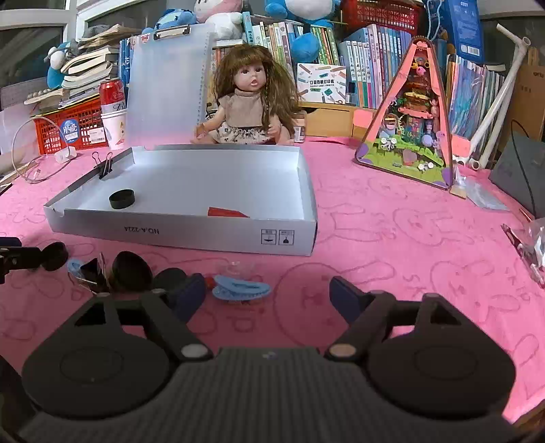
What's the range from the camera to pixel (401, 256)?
21.3 centimetres, roughly.
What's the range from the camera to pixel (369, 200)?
31.2 centimetres, roughly.
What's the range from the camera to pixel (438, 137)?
33.4 centimetres, roughly.
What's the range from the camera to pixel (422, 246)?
22.6 centimetres, roughly.
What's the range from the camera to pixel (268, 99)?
49.2 centimetres, roughly.
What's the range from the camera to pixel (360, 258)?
21.3 centimetres, roughly.
